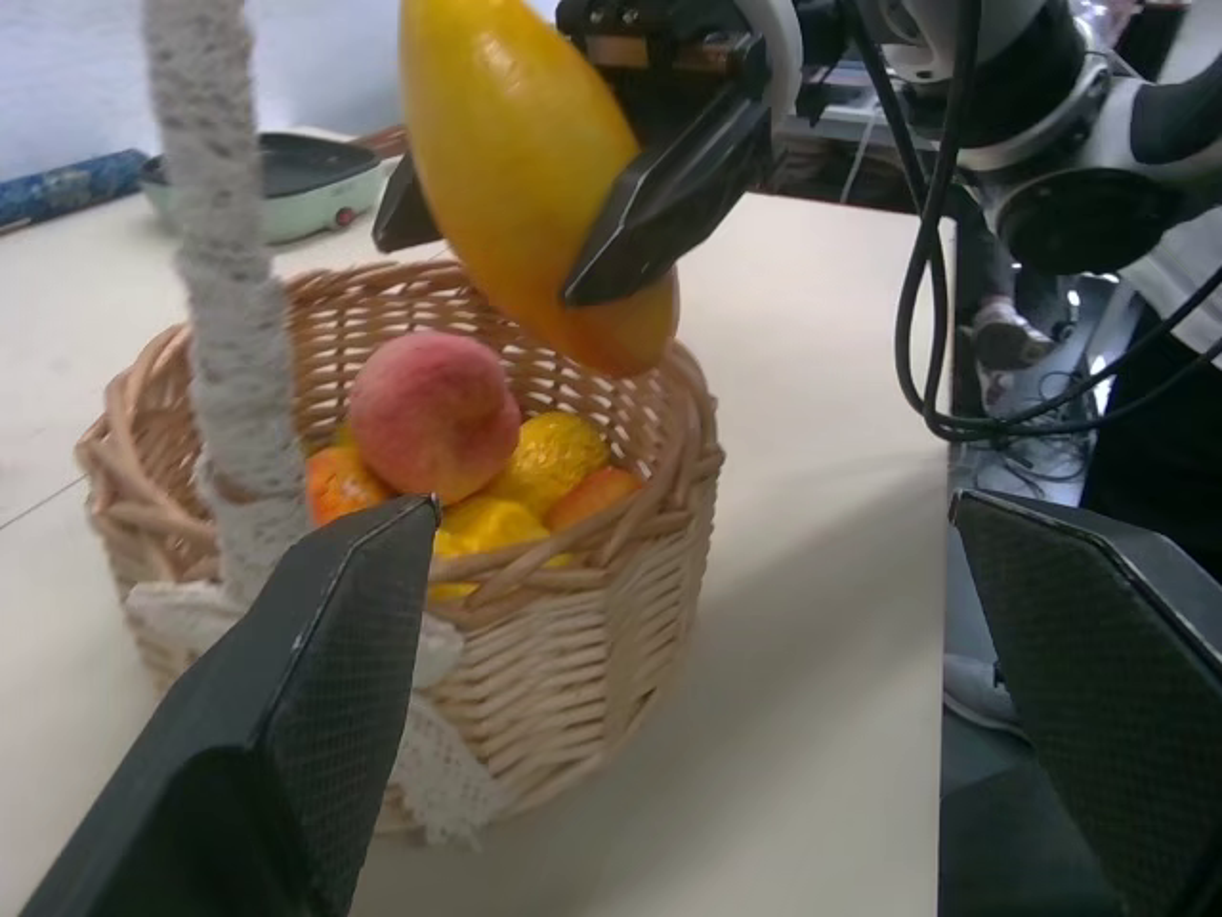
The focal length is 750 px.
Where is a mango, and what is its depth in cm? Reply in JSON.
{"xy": [526, 165], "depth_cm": 15.4}
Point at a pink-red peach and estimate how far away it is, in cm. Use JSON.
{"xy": [434, 411], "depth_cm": 25.8}
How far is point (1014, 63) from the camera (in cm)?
26.6
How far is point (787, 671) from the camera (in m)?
0.280
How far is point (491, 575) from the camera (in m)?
0.170
